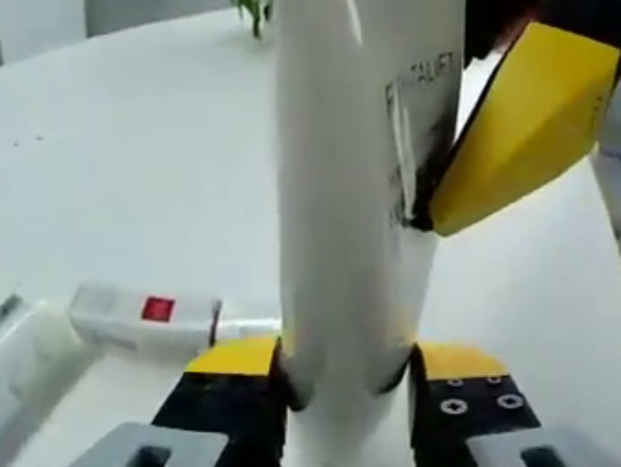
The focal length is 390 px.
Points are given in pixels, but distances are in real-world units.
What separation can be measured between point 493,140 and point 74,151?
16.52 inches

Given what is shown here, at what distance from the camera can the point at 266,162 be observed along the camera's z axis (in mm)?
358

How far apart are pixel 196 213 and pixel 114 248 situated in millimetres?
71

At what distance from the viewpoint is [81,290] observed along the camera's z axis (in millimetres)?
184

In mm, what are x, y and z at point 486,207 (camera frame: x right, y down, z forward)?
(34, -4, 69)

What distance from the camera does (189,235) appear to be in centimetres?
27.0

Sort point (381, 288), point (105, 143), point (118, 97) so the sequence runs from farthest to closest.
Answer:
1. point (118, 97)
2. point (105, 143)
3. point (381, 288)

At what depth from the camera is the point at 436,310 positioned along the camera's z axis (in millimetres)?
224

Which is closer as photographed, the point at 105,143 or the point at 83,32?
the point at 105,143

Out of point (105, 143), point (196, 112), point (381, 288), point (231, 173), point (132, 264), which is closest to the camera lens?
point (381, 288)

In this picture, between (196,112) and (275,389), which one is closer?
(275,389)

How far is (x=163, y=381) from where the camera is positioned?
17.8 centimetres

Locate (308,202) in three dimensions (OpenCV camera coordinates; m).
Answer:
(0.000, -0.005, 0.058)

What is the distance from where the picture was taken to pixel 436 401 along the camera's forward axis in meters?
0.08

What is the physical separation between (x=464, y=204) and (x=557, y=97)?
0.03 m

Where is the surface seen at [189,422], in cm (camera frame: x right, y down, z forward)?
(-2.6, 4.1, 7.4)

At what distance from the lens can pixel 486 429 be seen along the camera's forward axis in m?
0.07

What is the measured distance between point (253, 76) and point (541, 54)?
577 millimetres

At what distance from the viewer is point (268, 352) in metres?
0.11

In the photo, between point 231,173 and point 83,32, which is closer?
point 231,173

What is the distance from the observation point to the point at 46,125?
16.09 inches

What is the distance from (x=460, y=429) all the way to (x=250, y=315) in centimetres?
12.8
